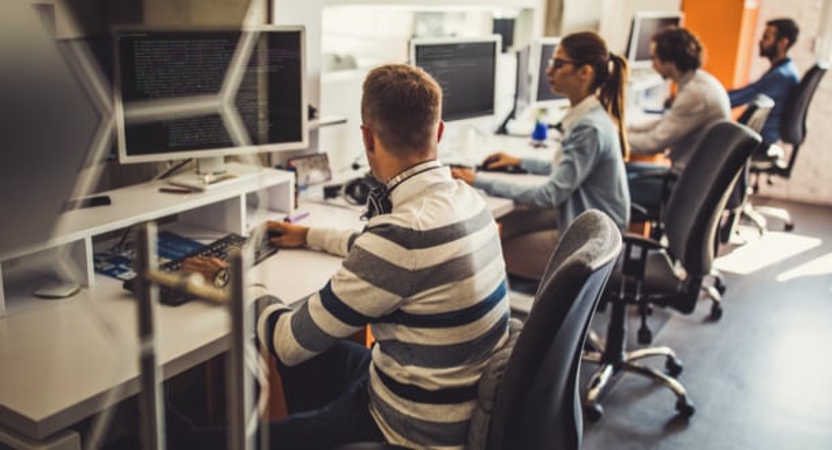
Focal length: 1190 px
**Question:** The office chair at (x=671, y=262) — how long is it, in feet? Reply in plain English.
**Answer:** Judging from the image, the office chair at (x=671, y=262) is about 3.9 ft long.

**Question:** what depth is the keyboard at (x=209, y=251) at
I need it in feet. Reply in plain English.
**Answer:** Seen from the camera, the keyboard at (x=209, y=251) lies at a depth of 8.8 ft.

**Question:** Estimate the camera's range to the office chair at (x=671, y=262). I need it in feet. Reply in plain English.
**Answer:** The office chair at (x=671, y=262) appears at a camera distance of 14.9 ft.

